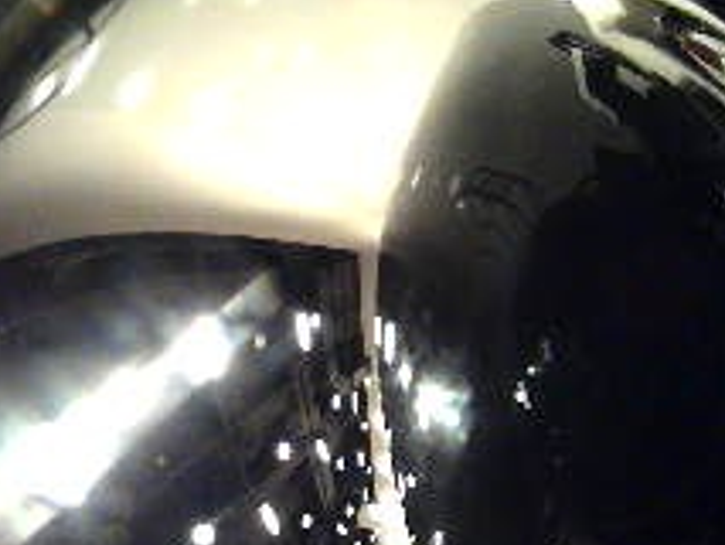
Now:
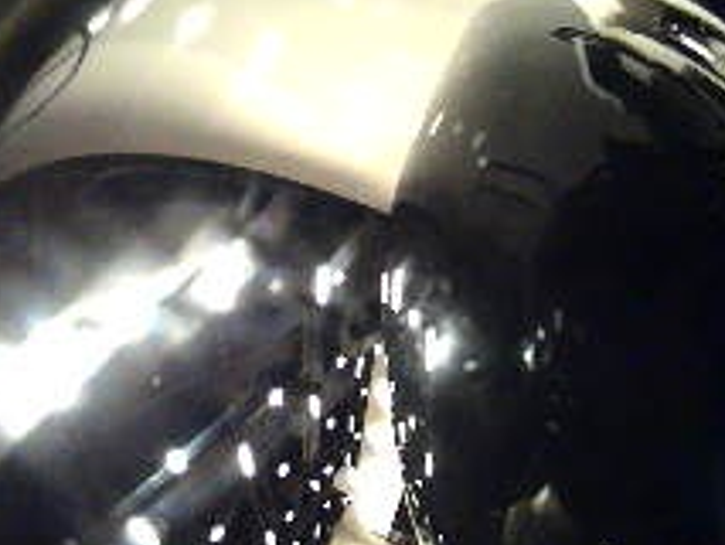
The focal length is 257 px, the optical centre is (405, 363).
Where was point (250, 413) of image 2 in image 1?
[263, 472]
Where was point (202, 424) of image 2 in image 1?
[219, 492]
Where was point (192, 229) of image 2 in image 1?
[176, 305]
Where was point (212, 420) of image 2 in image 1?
[228, 486]
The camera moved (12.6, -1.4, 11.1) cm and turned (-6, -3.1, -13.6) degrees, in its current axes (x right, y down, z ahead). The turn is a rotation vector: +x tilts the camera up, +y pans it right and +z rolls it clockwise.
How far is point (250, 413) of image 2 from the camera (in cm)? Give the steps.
Match in image 1: (263, 472)
Lens distortion: too large to triangulate
Depth by eye ≈ 339.8 cm
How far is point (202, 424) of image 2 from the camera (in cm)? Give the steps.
Match in image 1: (219, 492)
Lens distortion: too large to triangulate
Depth by eye ≈ 272.1 cm
